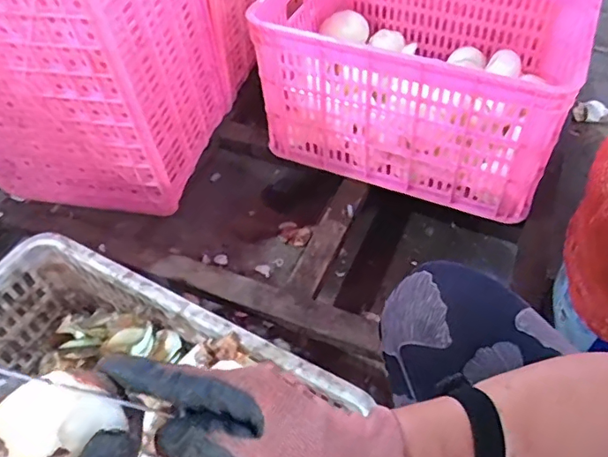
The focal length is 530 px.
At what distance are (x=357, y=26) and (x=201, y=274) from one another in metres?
0.582

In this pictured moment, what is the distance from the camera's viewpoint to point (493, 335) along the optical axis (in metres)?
0.407

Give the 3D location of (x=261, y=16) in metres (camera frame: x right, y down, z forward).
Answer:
(-0.067, -0.342, 0.850)

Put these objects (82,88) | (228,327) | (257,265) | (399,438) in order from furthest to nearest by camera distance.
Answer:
(257,265) → (82,88) → (228,327) → (399,438)

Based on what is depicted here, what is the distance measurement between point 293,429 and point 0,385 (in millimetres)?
624

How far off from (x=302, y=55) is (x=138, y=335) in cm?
48.7

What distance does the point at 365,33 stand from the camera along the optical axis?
1060mm

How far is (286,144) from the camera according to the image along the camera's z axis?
1033 mm

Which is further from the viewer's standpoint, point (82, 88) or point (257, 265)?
point (257, 265)

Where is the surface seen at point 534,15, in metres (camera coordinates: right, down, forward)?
(0.465, -0.431, 1.025)

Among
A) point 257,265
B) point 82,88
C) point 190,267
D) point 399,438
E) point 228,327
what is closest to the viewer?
point 399,438

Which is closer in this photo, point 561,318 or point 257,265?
point 561,318

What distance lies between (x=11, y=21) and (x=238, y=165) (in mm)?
610

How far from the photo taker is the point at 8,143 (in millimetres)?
887

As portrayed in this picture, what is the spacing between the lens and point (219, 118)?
105.9 cm

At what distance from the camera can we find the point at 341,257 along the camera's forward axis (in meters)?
1.051

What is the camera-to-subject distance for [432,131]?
2.822 ft

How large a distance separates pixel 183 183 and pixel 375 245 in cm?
39.0

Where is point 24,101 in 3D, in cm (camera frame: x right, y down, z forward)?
(-40.5, -18.5, 79.7)

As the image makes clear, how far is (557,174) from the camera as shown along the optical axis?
43.95 inches

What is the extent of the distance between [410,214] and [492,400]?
77.6 centimetres

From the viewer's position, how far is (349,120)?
2.998 feet
